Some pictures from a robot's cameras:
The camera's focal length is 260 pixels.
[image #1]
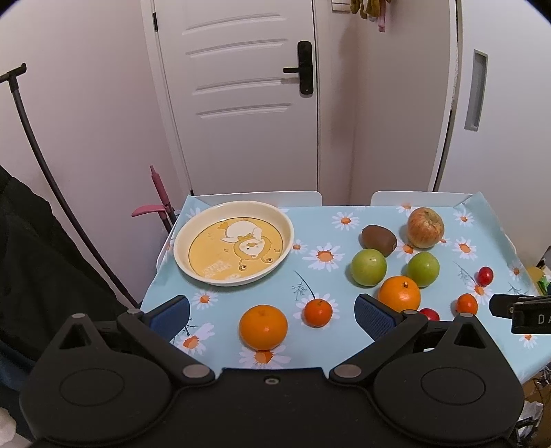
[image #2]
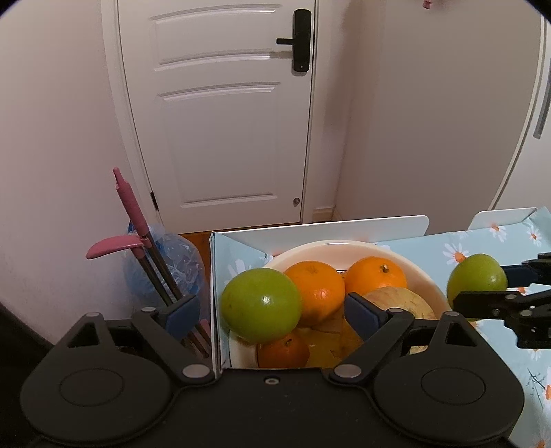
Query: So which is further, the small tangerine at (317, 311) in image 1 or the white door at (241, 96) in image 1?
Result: Looks like the white door.
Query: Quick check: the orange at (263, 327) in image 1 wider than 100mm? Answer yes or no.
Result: no
